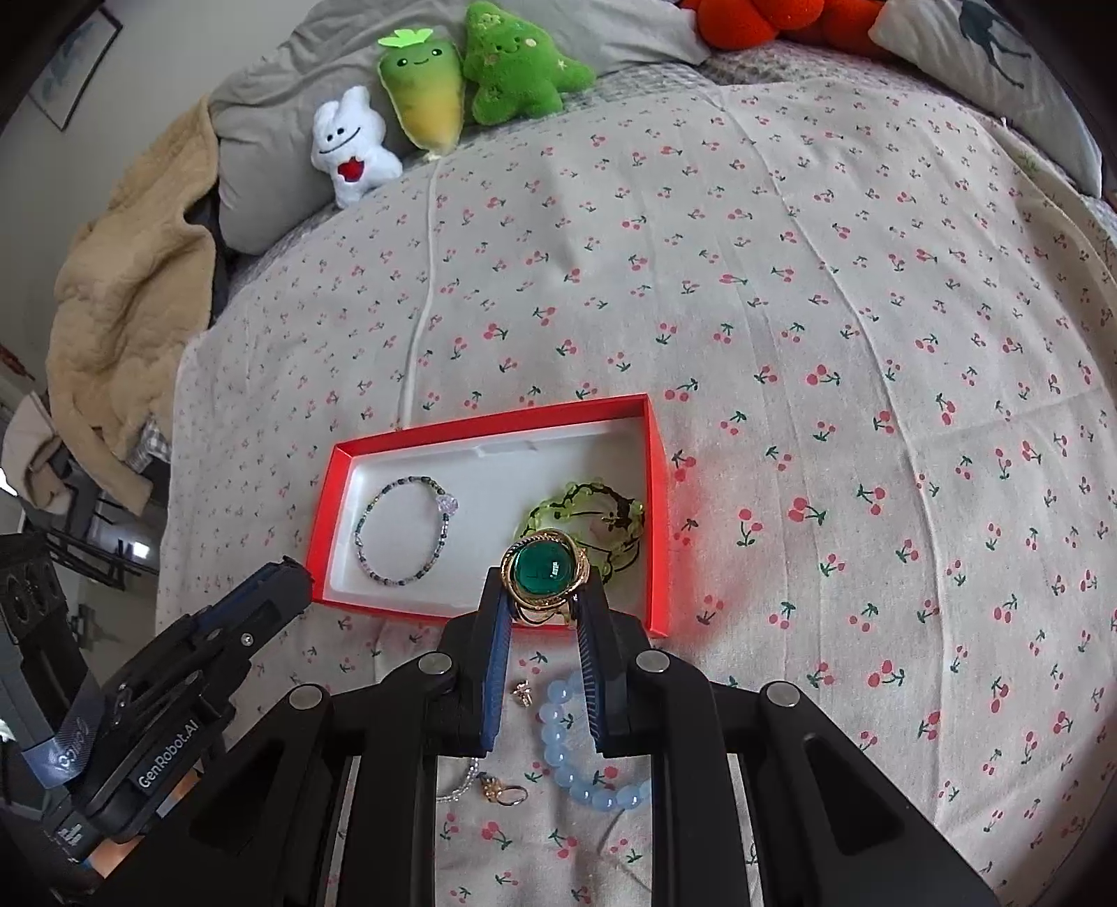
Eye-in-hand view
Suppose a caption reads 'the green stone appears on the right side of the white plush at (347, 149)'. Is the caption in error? no
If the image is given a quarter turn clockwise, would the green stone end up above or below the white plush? below
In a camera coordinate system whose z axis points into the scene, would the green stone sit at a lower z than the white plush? yes
